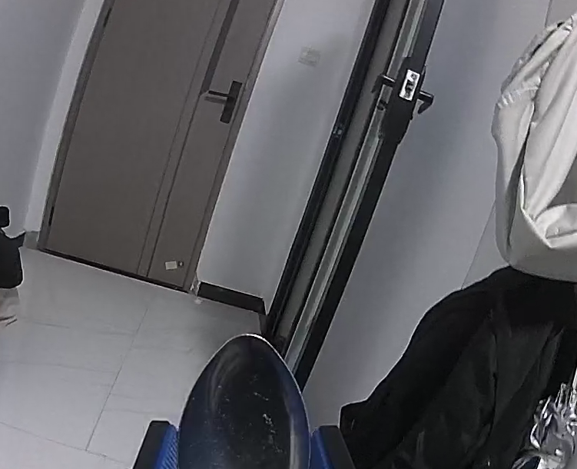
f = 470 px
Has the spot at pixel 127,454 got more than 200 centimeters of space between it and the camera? no
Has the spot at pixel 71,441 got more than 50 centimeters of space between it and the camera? yes
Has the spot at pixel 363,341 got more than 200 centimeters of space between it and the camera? no
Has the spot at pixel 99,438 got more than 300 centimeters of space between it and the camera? no
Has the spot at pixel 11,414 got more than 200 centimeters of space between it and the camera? no
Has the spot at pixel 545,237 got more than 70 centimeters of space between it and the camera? no
